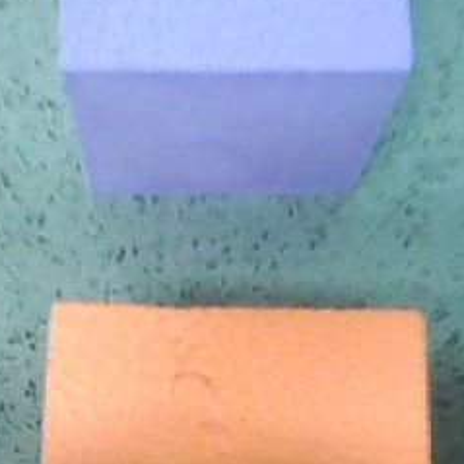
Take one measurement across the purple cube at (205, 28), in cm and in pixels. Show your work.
Real size ≈ 5.8 cm
Edge pixels: (61, 28), (408, 28)
Apparent size = 408 − 61 = 347 px
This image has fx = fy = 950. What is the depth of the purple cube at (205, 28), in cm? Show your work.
Distance = focal length × real size ÷ apparent size = 950 × 5.8 ÷ 347 = 15.9 cm
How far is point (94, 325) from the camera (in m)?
0.145
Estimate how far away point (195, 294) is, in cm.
21.0
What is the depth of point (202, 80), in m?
0.162
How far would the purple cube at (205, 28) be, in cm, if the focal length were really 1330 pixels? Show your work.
Distance = focal length × real size ÷ apparent size = 1330 × 5.8 ÷ 347 = 22.2 cm
